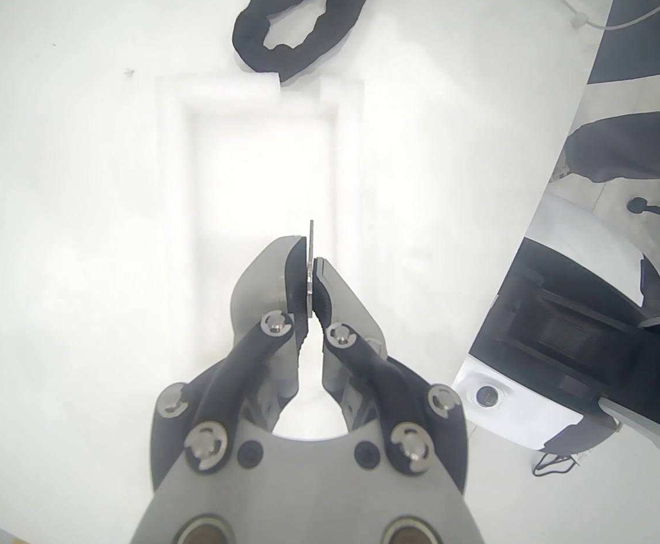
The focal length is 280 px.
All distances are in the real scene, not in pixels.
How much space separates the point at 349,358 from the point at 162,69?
302mm

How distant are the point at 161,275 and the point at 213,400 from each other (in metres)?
0.224

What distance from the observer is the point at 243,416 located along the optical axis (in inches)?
2.79

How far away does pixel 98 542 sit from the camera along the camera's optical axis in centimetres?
27.2

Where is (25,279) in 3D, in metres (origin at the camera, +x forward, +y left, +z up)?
(0.233, 0.293, -0.008)

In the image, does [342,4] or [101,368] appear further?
[101,368]

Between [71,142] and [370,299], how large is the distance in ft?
1.057

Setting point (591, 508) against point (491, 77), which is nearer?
point (491, 77)

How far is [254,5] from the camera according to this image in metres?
0.221

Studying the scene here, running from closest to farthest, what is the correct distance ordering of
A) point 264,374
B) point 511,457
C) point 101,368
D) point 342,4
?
point 264,374 → point 342,4 → point 101,368 → point 511,457

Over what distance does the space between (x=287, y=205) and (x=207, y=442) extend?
22.4 cm

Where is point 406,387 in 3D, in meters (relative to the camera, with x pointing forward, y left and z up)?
(0.078, -0.021, -0.032)

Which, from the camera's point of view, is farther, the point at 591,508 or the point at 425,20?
the point at 591,508

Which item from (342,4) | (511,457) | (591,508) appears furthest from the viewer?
(591,508)

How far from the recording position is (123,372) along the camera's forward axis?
0.256 metres

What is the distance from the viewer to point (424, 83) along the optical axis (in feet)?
0.873

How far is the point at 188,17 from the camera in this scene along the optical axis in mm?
228

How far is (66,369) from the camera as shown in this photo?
24.8 cm

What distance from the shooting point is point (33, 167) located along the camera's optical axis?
0.732 feet

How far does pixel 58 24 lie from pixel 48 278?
243 millimetres

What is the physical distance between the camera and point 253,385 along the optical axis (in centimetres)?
7.8

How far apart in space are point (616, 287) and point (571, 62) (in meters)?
0.621

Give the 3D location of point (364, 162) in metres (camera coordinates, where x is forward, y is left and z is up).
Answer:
(0.268, -0.034, 0.106)
